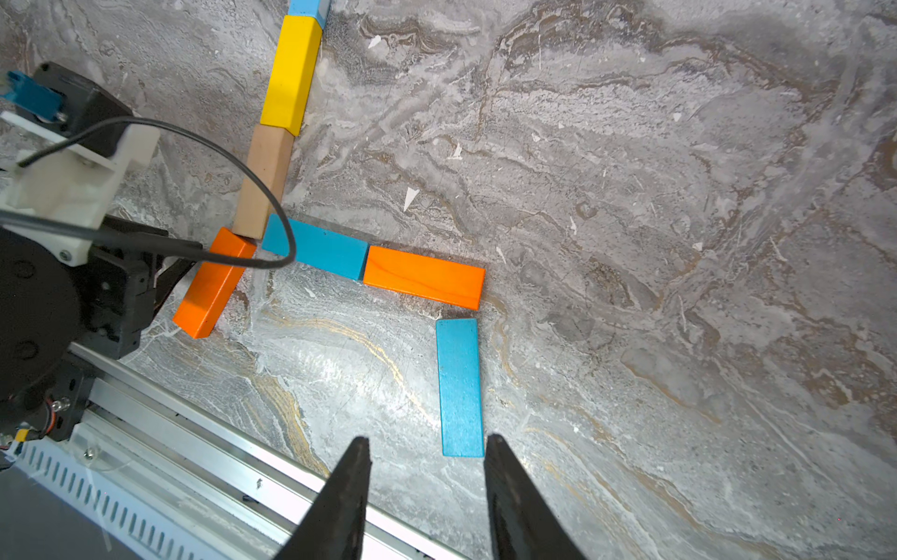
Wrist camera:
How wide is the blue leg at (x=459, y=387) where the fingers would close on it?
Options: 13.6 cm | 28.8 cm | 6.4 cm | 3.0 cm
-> 3.0 cm
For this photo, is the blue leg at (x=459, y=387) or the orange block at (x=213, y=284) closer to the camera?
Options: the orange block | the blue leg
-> the blue leg
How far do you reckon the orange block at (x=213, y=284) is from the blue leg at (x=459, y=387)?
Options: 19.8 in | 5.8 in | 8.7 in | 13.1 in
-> 8.7 in
